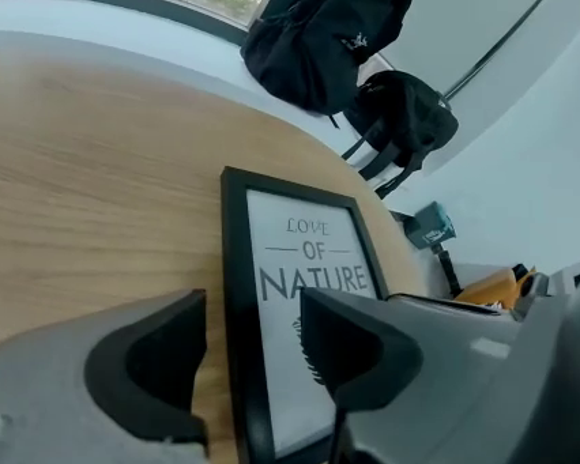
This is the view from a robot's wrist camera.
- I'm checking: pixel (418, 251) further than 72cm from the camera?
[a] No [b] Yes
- b
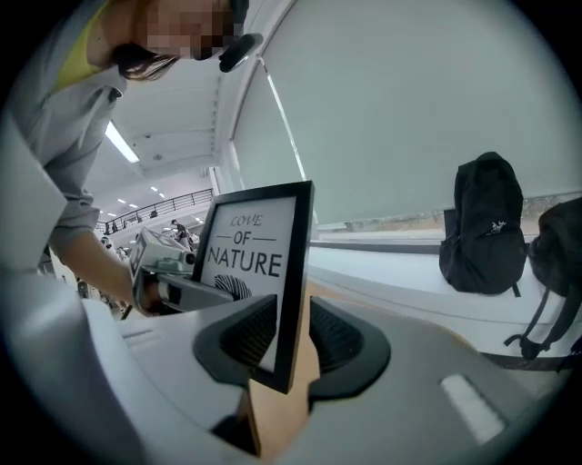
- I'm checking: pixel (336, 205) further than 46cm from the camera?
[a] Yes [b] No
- a
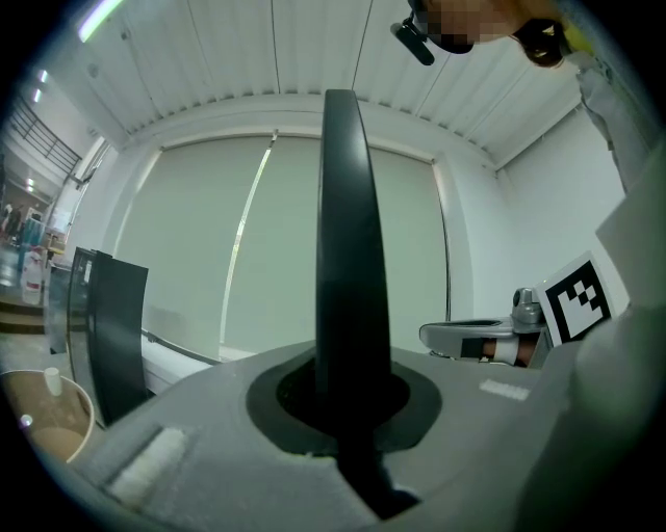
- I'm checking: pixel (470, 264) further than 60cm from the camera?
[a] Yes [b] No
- a
